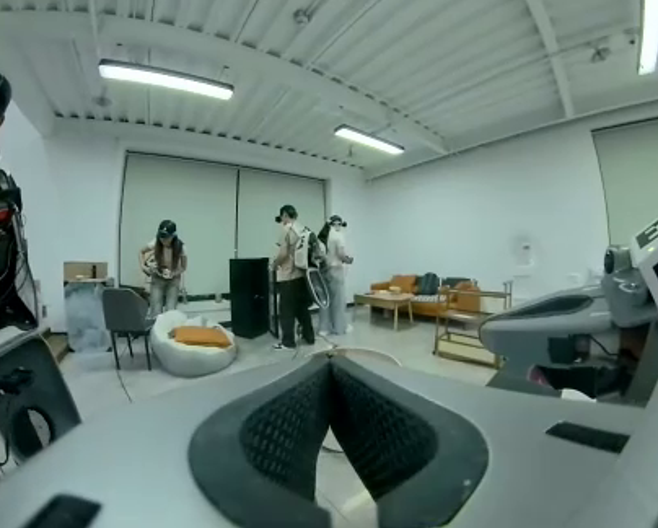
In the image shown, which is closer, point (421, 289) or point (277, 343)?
point (277, 343)

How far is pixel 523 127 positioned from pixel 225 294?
16.728 ft

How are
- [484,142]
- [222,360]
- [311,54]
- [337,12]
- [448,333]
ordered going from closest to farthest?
[337,12], [311,54], [222,360], [448,333], [484,142]

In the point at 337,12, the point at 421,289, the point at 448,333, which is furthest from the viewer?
the point at 421,289

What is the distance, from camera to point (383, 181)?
489.7cm

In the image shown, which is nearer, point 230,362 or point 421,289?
point 230,362

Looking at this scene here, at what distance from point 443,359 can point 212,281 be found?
3340 millimetres

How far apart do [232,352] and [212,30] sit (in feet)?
9.840

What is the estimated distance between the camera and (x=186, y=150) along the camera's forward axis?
312.4cm

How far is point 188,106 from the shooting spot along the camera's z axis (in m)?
2.438

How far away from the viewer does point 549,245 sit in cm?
266.4

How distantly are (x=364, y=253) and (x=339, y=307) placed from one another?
2.022m

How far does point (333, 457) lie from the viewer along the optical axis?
3.916 ft

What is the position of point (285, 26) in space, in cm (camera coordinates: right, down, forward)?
(-34.7, -189.1, 144.5)

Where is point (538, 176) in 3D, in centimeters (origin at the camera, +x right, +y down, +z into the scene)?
(291.2, -113.6, 268.4)

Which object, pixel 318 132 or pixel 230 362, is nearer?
pixel 230 362

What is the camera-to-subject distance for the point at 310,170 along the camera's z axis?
4.387m

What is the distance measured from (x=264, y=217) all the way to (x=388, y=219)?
2439 mm

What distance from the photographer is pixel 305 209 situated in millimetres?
4609

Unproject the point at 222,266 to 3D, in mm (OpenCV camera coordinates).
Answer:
(-1696, 59, 3752)

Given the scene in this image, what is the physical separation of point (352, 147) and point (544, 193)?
3.070 meters

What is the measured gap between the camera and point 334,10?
1294 mm

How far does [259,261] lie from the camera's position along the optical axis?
10.895 feet
